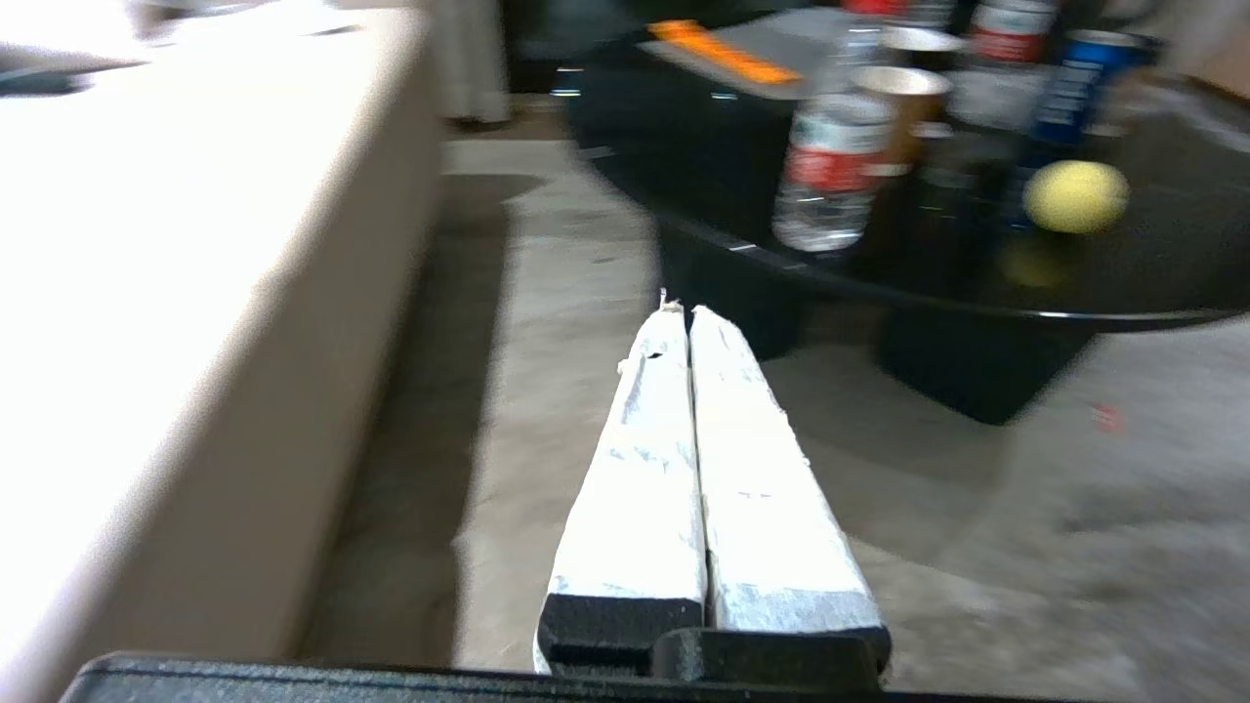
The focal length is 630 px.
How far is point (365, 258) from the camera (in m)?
0.77
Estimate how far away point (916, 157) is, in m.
0.73
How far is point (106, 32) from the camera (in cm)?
84.9
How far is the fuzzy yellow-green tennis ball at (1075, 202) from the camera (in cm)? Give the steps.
Actual span ≈ 6.6 cm
Edge pixels: (1073, 233), (1079, 161)
Apparent span = √((1079 - 1073)² + (233 - 161)²) = 72 px
Depth = focal length · actual span / apparent span = 630 · 6.6 / 72 = 57.8 cm
